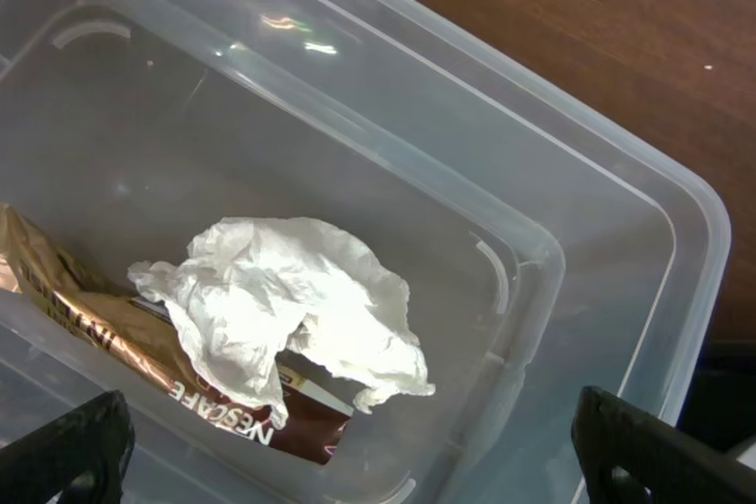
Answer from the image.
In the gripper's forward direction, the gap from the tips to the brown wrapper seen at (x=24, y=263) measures 94 millimeters.
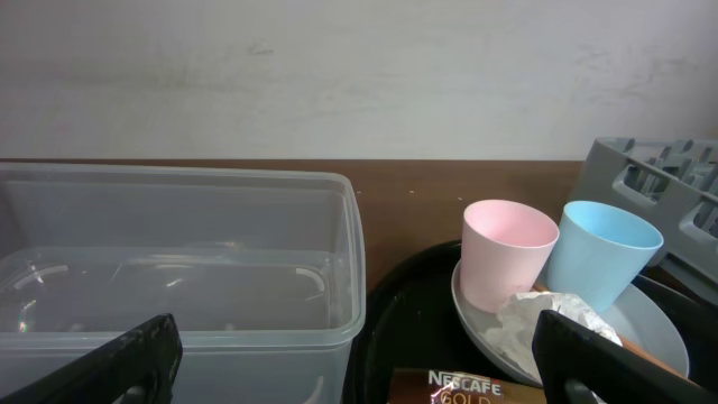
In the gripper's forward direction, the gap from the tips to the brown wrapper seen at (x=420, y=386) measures 102 millimeters.
